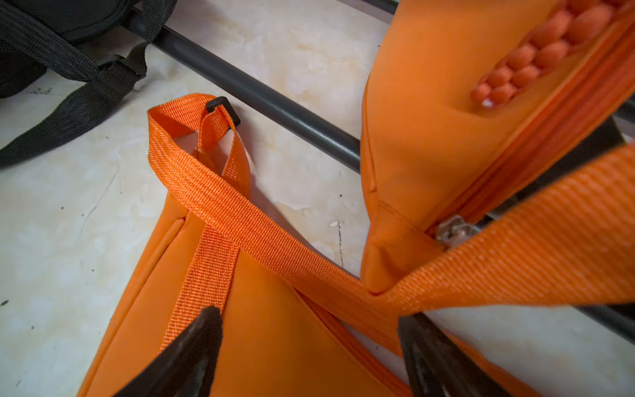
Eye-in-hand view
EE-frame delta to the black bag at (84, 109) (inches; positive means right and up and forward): [-7.3, 2.4, 5.0]
